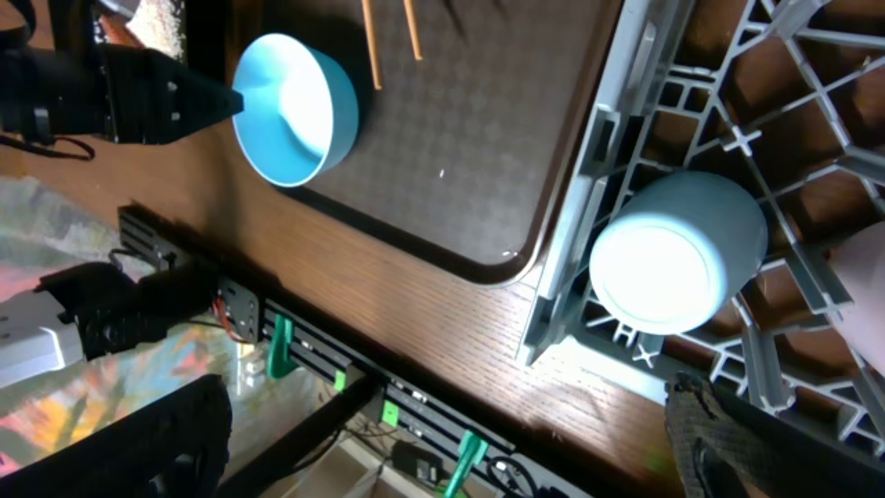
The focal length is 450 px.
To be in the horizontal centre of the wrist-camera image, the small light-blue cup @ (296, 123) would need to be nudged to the right.
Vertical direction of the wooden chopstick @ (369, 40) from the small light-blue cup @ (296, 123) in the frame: up
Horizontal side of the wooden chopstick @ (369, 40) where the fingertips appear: right
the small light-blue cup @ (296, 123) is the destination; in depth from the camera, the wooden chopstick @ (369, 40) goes farther
